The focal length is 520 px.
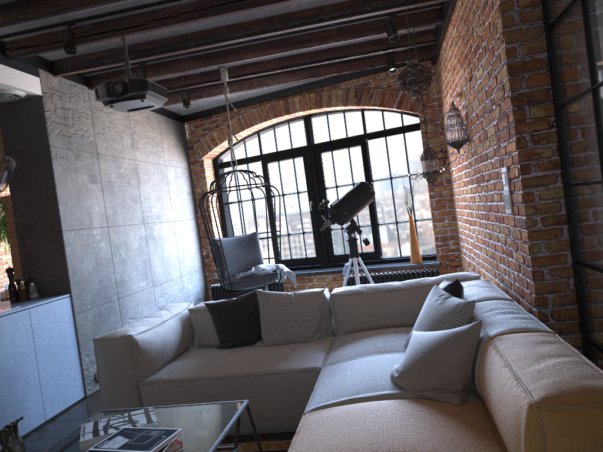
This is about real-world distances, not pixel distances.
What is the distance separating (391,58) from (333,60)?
2.28 ft

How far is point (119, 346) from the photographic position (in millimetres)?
3092

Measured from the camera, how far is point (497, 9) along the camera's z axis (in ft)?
8.55

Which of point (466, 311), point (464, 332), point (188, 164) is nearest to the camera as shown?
point (464, 332)

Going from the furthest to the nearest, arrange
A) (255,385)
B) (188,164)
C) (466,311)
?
(188,164) → (255,385) → (466,311)

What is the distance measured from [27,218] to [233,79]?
2.24 meters

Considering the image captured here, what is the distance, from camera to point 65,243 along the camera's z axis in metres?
4.14

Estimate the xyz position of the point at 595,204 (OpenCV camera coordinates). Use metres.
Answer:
(1.25, -0.11, 2.21)

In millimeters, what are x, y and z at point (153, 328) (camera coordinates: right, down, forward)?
(-954, 639, 3378)

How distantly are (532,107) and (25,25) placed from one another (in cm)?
322

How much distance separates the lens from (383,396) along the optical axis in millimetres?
2230

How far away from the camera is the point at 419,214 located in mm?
43114

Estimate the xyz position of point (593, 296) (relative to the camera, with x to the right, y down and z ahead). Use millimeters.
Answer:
(1325, 306, 2366)

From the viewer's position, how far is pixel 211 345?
374 centimetres

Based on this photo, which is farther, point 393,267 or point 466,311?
point 393,267

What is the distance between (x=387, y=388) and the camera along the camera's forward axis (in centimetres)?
230

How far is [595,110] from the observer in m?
2.06

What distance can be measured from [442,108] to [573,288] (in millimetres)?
3163

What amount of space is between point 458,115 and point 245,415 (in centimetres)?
265

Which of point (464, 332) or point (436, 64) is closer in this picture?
point (464, 332)

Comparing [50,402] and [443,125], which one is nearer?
[50,402]

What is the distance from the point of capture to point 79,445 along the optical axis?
83.8 inches

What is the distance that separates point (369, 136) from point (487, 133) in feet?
9.58
